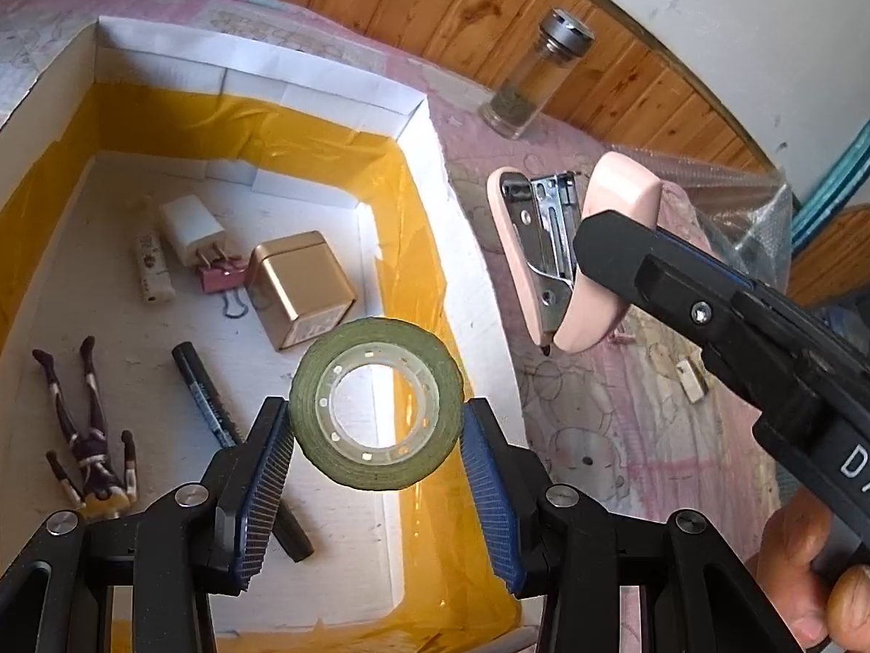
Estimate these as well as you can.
To grasp the green tape roll at pixel (393,343), the gripper must open about 47 millimetres.
For the gold box at pixel (299,290) versus the small figurine at pixel (100,495), the deeper object is the gold box.
The camera is separated from the black marker at pixel (287,531) by 204 millimetres.
